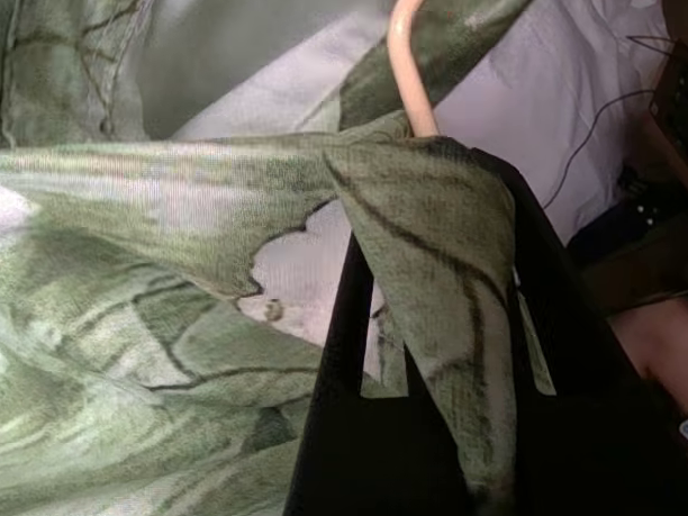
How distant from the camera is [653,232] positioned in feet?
3.55

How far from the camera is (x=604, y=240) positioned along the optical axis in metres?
1.13

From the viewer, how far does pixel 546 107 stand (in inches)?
40.52

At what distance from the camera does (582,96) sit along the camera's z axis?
1.06m

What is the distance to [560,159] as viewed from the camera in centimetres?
105.2
